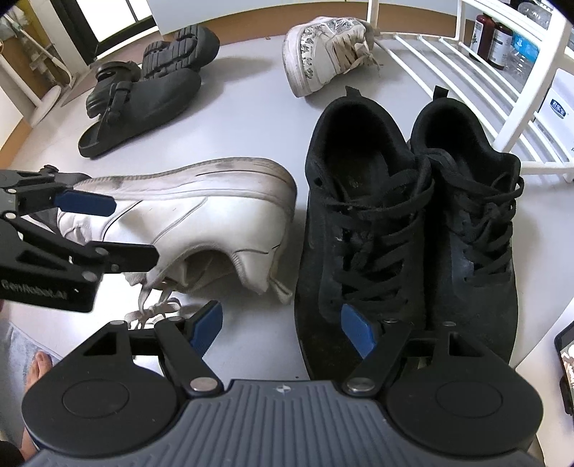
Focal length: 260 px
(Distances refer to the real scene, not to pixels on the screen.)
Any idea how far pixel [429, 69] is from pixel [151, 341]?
59.1 cm
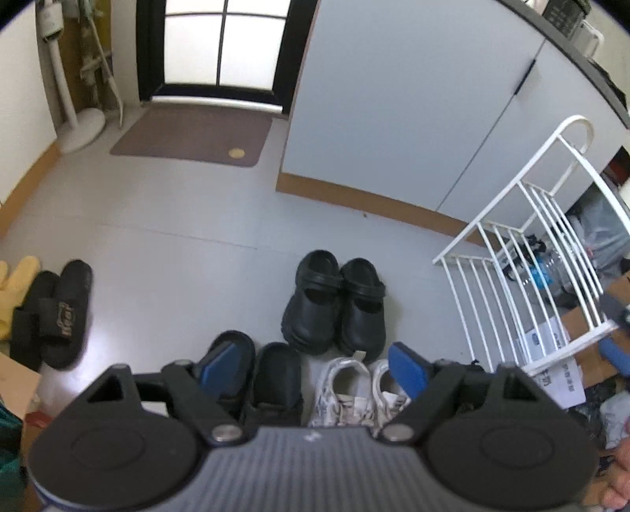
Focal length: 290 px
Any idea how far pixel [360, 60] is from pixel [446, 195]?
47.8 cm
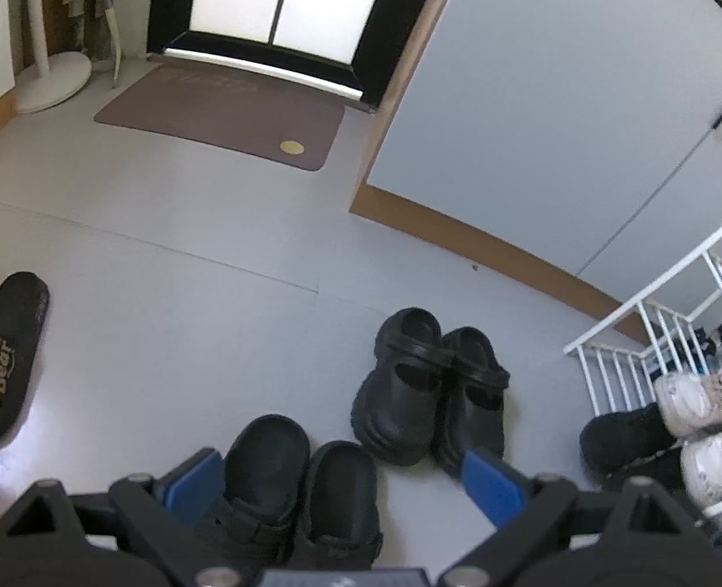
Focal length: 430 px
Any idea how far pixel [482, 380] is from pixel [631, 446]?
32.4 cm
